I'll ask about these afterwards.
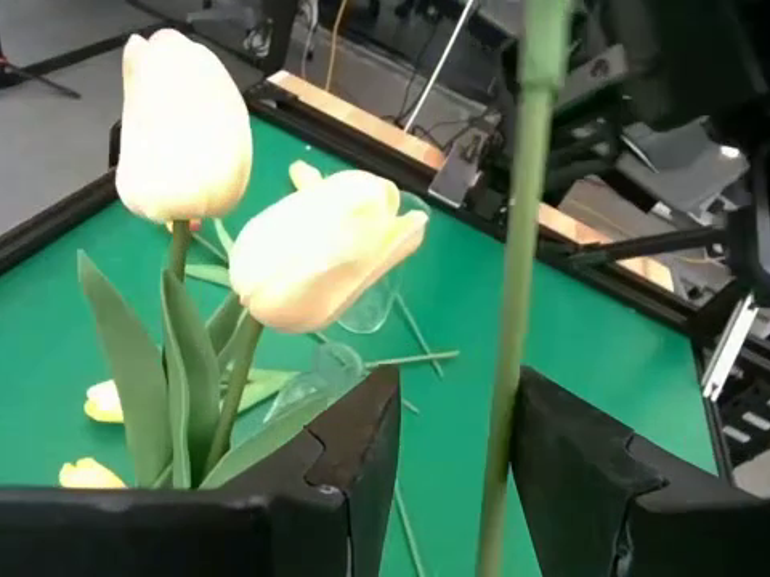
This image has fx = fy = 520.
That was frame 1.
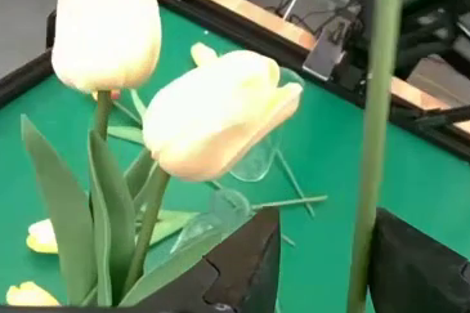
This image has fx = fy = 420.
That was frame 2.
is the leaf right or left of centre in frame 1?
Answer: left
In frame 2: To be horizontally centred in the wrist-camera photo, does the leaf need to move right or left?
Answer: right
